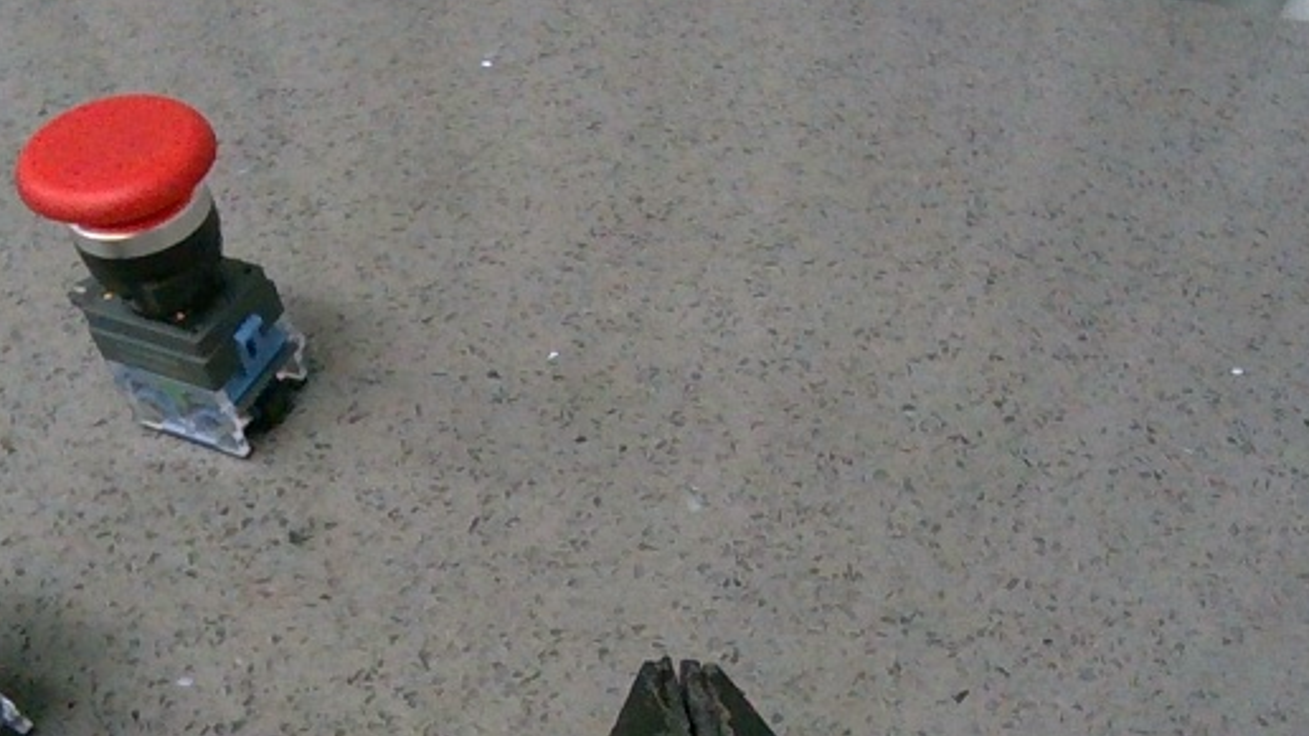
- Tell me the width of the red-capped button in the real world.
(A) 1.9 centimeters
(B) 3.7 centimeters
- B
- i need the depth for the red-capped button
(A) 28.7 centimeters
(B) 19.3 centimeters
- B
